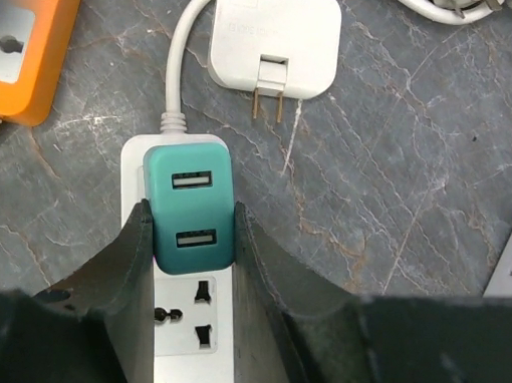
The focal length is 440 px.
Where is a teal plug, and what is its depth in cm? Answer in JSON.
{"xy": [186, 168], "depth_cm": 13.4}
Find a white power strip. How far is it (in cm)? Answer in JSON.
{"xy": [192, 366], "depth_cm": 18.9}
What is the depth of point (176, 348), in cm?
18.9
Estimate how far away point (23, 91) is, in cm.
18.7
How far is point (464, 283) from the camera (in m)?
0.236
